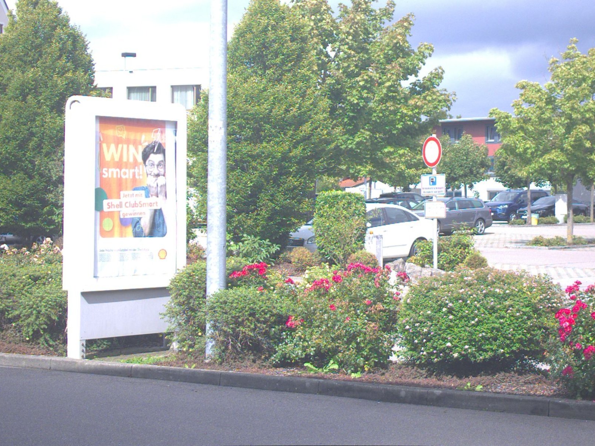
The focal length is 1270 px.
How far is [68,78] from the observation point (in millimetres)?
32735

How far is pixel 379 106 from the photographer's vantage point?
3037 centimetres

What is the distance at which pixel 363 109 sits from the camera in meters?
29.4

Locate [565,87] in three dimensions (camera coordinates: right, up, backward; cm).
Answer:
(809, 407, -3829)

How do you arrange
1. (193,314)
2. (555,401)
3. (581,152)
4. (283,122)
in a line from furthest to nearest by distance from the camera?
(581,152) > (283,122) > (193,314) > (555,401)

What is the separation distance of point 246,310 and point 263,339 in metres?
0.33

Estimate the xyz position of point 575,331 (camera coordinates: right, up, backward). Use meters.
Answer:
(2.02, -0.78, -9.22)

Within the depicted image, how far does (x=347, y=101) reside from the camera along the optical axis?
96.7 feet

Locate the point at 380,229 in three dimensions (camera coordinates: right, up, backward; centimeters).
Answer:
(190, -14, -2926)

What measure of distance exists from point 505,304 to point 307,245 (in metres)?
18.5

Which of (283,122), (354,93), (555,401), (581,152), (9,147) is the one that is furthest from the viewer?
(581,152)

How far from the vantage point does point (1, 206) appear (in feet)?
107

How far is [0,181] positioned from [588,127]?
16883mm

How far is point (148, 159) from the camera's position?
1356cm

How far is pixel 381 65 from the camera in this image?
104 feet

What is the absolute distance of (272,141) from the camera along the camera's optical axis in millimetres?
28114

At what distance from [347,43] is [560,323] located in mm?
21321

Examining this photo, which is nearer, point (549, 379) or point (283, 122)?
point (549, 379)

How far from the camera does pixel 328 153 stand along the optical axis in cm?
2734

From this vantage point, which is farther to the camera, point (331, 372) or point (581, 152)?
point (581, 152)

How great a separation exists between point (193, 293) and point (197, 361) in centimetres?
69

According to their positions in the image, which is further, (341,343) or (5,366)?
(5,366)

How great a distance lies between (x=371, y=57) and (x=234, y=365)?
20.1 metres
